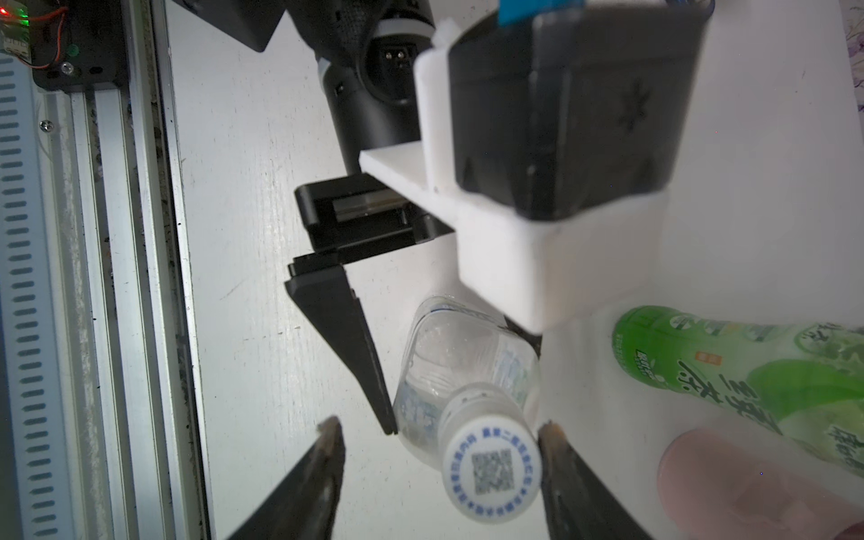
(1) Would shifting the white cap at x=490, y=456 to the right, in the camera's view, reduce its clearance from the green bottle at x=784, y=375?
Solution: Yes.
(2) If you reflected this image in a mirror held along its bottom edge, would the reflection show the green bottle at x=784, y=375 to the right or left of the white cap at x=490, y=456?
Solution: Right.
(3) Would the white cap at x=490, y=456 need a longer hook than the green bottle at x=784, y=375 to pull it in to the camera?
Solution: No.
